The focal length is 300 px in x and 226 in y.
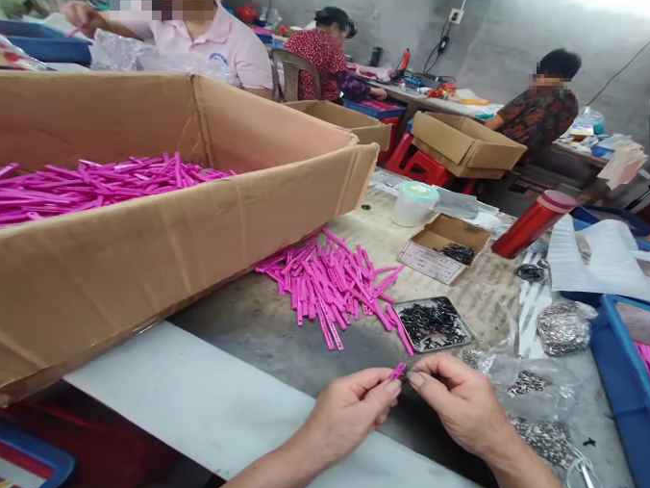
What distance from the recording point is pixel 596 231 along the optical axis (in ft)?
1.87

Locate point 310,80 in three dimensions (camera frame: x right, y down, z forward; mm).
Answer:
(-74, -1390, 2006)

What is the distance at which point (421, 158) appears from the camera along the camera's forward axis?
1527 mm

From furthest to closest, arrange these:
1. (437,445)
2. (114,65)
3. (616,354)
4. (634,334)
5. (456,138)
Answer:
(456,138) > (114,65) > (634,334) > (616,354) > (437,445)

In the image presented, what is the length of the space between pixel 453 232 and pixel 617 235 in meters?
0.36

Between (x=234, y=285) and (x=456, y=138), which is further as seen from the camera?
(x=456, y=138)

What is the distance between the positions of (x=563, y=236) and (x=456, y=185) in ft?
5.52

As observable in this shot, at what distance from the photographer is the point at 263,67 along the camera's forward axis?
1.14 metres

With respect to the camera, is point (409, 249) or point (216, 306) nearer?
point (216, 306)

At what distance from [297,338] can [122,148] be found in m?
0.46

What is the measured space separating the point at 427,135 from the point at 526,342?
137.2 cm

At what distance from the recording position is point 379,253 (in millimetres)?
535

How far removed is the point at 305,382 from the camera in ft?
1.10

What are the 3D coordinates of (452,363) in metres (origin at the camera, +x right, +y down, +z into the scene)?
(0.116, 0.144, 0.252)

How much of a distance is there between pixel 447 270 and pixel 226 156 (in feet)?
1.61

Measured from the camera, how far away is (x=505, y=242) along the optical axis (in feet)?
1.85

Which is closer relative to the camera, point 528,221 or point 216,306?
point 216,306

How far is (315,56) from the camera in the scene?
1.83 m

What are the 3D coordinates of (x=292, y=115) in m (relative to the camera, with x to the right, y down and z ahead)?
(-0.042, -0.245, 0.455)

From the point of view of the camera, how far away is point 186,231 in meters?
0.25

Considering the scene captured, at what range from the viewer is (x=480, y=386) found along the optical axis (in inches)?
9.06

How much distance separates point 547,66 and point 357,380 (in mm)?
2112

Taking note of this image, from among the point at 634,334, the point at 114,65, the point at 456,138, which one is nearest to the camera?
the point at 634,334
